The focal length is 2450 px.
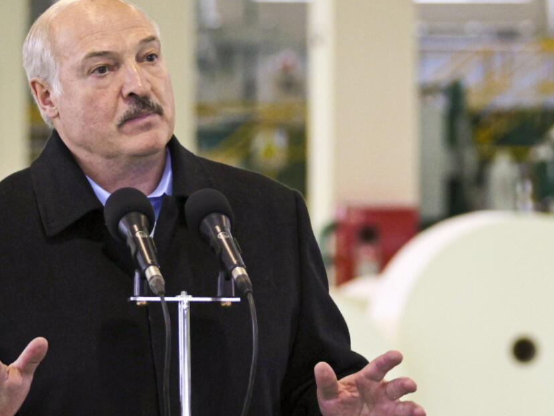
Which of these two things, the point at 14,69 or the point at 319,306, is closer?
the point at 319,306

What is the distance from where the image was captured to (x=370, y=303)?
13.2m

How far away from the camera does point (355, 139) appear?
16.8 m

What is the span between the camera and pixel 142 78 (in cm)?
453

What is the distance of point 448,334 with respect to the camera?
11.6 metres

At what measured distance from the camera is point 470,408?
38.1 feet

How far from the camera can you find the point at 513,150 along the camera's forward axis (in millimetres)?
42750

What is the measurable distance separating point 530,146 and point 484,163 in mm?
1861

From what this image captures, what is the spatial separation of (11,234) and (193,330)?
1.25 ft

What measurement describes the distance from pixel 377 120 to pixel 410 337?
208 inches

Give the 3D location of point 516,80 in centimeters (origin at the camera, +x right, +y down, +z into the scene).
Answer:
(438, -234, 4496)

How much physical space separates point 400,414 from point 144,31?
3.12 feet

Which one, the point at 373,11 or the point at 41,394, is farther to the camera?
the point at 373,11

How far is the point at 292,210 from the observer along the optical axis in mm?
4873

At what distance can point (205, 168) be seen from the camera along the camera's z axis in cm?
479

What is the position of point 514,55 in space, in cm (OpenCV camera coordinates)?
(432, -277, 4467)

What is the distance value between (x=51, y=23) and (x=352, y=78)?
1207 cm

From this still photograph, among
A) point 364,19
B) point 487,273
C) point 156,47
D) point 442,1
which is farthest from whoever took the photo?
point 442,1

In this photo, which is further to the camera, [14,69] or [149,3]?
[14,69]

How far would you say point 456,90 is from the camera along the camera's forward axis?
90.9 ft

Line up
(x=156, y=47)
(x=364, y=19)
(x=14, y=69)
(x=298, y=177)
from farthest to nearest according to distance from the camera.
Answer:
(x=298, y=177) > (x=14, y=69) > (x=364, y=19) > (x=156, y=47)

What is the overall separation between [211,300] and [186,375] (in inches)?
6.5

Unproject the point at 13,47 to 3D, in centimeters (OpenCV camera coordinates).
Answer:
(-249, -152, 2315)
